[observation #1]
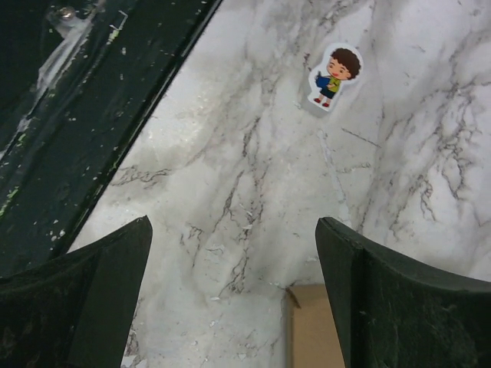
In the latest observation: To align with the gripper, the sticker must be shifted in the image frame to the left.
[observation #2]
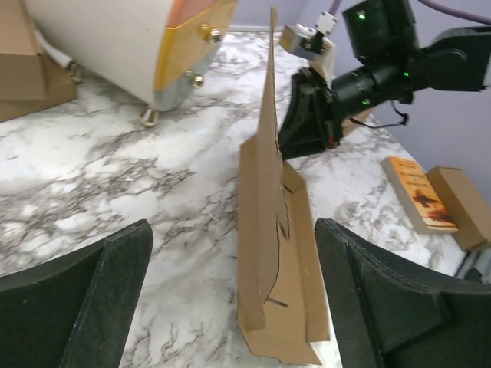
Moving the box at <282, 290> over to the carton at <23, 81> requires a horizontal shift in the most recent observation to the left.
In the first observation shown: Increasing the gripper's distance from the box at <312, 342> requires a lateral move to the left.
